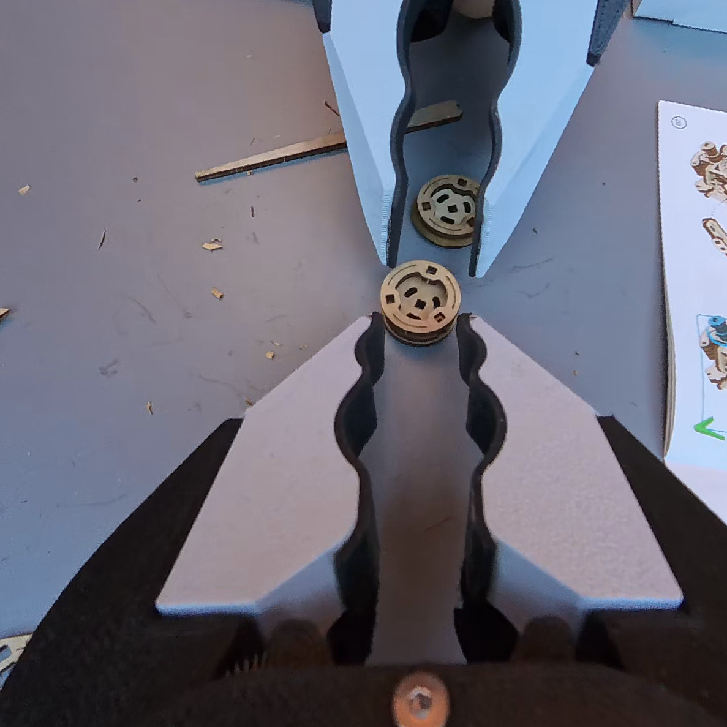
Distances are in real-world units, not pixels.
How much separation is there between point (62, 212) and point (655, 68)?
0.244 metres

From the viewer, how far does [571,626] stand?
0.200ft

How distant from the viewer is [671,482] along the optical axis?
0.074 meters

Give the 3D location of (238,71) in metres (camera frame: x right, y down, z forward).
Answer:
(-0.047, -0.118, 0.207)

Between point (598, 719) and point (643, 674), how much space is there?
1.0 centimetres

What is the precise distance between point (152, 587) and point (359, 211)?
144mm

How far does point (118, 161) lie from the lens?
19.4cm

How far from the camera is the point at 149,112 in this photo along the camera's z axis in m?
0.201

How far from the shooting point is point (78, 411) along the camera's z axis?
0.163 m

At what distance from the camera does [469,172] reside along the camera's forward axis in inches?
7.37

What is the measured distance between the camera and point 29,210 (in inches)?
7.38

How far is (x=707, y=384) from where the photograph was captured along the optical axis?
14.8 cm

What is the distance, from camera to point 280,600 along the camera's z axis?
0.218 ft

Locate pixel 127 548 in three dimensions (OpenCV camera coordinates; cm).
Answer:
(-3.3, 2.6, 7.6)

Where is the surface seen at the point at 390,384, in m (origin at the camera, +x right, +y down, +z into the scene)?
(0.010, 0.007, 0.160)
